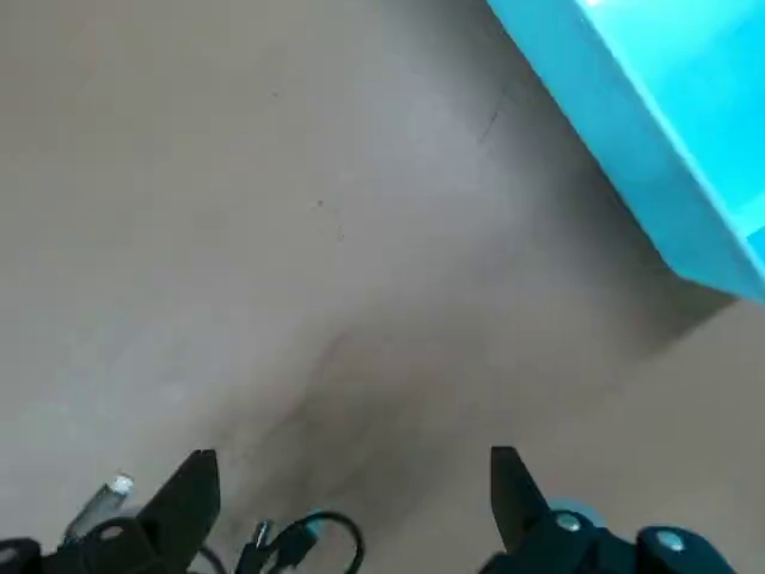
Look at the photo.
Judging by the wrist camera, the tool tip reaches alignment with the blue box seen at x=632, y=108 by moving up.
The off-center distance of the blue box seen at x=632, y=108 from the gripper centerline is 12.8cm right.
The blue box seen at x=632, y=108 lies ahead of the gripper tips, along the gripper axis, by 8.1cm.
